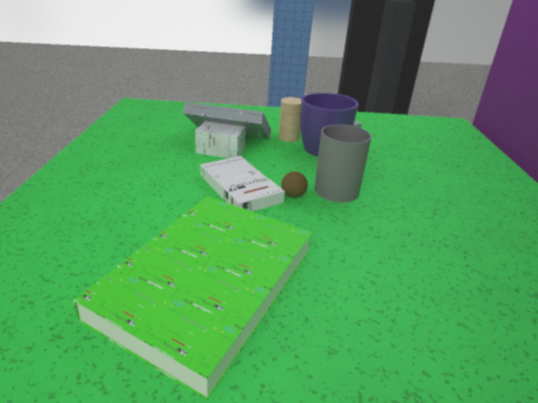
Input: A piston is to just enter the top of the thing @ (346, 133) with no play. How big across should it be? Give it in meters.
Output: 0.066 m
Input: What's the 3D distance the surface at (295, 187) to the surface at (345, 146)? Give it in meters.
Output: 0.090 m
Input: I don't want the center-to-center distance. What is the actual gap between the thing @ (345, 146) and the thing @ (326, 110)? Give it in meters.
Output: 0.068 m
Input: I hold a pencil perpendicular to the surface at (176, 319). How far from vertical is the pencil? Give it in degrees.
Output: 0 deg
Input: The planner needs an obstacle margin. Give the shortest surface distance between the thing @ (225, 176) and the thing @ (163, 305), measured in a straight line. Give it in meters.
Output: 0.019 m
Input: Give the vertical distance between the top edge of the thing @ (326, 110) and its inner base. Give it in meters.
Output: 0.091 m
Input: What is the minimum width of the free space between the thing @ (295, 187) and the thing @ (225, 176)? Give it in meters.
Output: 0.004 m
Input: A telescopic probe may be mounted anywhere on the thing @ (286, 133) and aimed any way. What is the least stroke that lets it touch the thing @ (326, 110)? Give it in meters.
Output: 0.007 m
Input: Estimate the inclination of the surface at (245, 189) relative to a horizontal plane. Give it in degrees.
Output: 0 deg
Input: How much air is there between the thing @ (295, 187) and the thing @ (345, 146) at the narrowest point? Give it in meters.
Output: 0.018 m
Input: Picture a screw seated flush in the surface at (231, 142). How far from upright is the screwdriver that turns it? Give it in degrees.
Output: 90 deg
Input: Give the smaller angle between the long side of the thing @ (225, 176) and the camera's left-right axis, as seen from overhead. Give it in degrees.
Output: 57 deg
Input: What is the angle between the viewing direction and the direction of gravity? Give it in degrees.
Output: 58 deg
